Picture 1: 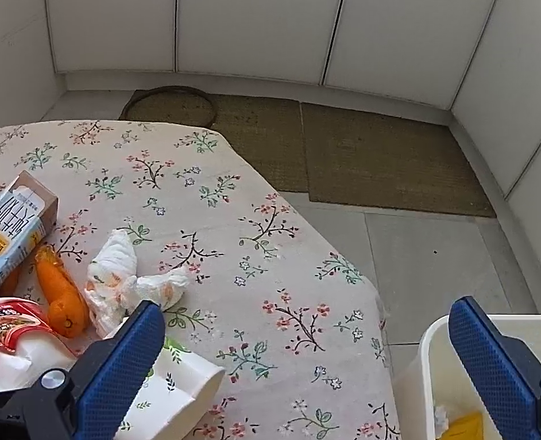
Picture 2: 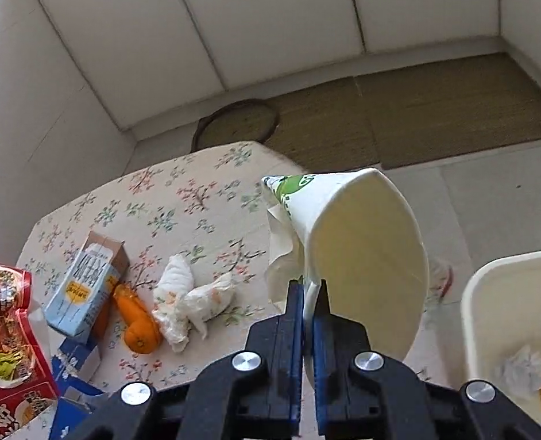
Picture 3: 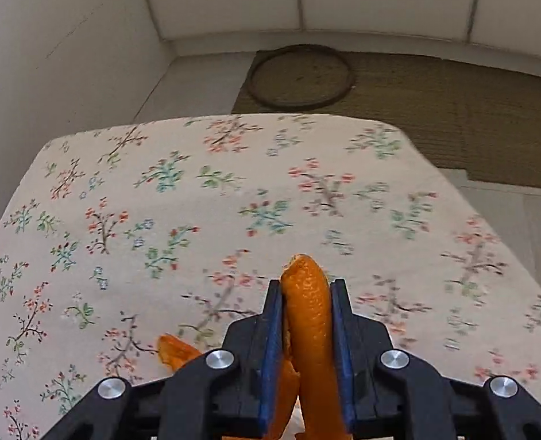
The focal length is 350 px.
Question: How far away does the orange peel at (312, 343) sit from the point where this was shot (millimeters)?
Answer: 97 millimetres.

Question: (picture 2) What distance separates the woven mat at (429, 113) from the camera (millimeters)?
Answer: 749 millimetres.

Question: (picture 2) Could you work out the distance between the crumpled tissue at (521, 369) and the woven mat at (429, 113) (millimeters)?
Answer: 610 millimetres.

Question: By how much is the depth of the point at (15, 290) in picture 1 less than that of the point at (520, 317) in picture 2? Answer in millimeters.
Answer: 50 millimetres.

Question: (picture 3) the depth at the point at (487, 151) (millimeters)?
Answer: 599 millimetres.

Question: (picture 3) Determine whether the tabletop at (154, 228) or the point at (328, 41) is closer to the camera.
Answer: The tabletop at (154, 228).

